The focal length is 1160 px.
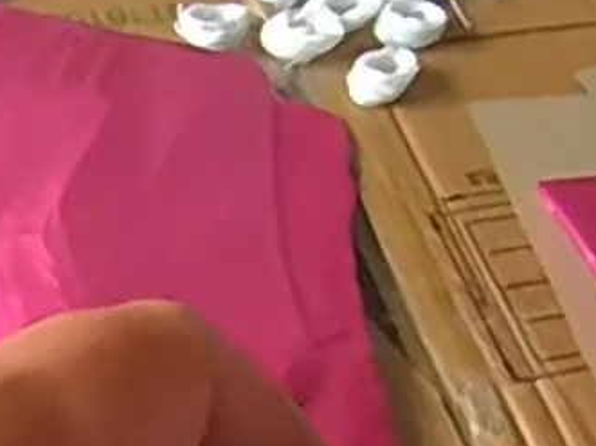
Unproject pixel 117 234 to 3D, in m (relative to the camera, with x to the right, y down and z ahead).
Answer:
(-0.061, 0.004, 0.394)

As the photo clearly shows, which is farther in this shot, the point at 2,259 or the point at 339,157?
the point at 339,157

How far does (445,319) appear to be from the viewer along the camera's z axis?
411 millimetres

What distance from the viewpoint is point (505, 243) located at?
0.433 metres

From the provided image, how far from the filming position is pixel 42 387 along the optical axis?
4.21 inches

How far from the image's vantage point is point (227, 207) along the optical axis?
0.411 metres

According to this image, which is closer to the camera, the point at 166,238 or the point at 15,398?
the point at 15,398

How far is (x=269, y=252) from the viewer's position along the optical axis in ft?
1.323

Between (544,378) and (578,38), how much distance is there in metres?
0.187

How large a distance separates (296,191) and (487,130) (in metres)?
0.092

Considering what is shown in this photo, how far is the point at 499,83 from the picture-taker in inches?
19.37

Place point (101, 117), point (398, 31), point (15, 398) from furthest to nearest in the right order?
point (398, 31), point (101, 117), point (15, 398)

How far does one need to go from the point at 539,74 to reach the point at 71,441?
421mm

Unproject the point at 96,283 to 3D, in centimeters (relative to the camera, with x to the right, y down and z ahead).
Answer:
(-6.6, 2.0, 37.9)

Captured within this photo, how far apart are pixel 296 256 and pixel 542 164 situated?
0.118m

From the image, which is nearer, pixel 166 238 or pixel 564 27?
pixel 166 238

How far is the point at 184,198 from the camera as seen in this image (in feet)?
1.340

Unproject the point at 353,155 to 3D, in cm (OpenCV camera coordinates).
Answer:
(2.1, -2.6, 45.0)

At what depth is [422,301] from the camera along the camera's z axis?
0.415m

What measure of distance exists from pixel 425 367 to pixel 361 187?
77 millimetres

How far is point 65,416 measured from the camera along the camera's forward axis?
0.349 ft

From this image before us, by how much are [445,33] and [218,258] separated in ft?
0.550

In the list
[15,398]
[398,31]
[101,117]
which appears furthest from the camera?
[398,31]
